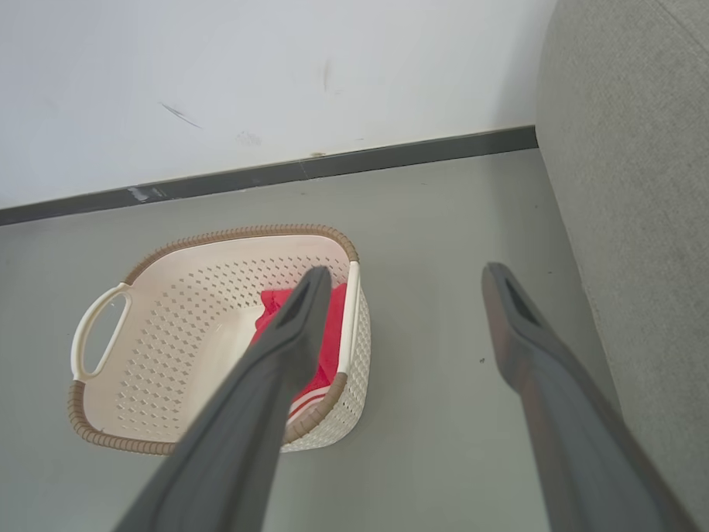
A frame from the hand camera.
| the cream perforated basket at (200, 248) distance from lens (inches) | 18.7 |
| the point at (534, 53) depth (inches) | 18.6 |
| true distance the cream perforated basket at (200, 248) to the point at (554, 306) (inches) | 17.3 |
